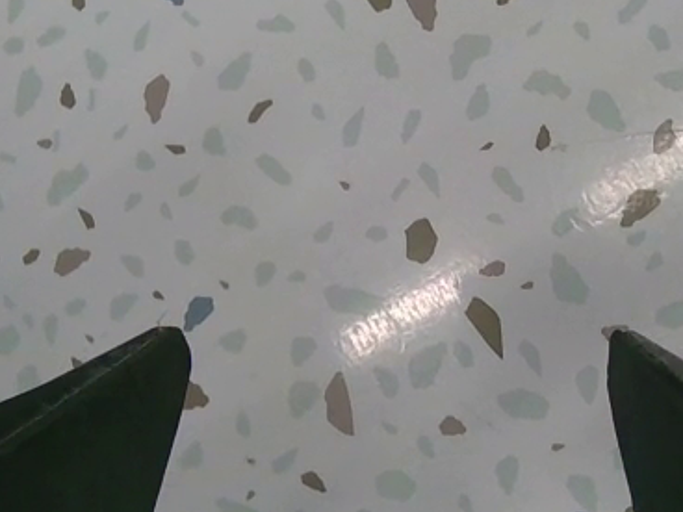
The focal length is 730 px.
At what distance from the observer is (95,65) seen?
1.192 ft

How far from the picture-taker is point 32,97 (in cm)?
37.6

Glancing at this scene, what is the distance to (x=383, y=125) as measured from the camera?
12.37 inches

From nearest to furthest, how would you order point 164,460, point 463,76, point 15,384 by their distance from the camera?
point 164,460 < point 463,76 < point 15,384

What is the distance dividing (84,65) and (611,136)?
0.828 feet

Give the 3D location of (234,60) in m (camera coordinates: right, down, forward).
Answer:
(-0.048, -0.090, 0.338)

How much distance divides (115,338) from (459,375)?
16.6 centimetres

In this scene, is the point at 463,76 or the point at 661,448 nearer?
the point at 661,448

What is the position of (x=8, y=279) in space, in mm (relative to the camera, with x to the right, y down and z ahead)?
(-163, 11, 380)

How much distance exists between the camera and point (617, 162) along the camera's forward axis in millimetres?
281

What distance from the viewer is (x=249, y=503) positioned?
1.106 ft

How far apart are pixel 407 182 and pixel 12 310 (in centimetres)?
21.0

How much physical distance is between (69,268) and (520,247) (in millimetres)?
218

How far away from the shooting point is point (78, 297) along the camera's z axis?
0.367m

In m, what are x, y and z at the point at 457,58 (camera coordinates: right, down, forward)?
(0.050, -0.085, 0.303)

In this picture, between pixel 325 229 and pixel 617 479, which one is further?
pixel 325 229

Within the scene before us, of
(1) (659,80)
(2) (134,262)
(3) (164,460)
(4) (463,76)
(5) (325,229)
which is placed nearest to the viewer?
(3) (164,460)

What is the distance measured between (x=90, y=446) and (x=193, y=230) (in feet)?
0.786

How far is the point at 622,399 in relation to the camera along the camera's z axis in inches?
5.16

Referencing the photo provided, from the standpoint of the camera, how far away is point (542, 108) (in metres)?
0.291

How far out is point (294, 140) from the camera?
1.078ft

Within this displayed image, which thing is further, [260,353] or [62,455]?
[260,353]

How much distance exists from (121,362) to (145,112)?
0.830 ft
